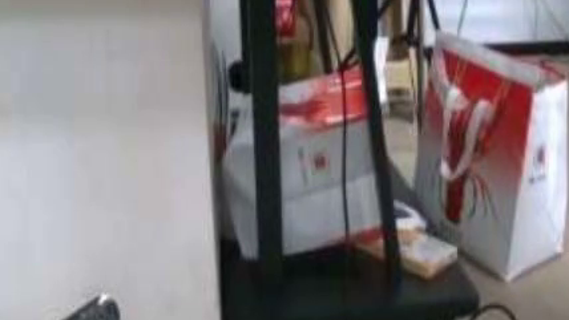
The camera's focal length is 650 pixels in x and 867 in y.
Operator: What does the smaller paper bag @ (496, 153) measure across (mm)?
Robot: 312 mm
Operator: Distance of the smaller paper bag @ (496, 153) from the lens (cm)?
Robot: 123 cm
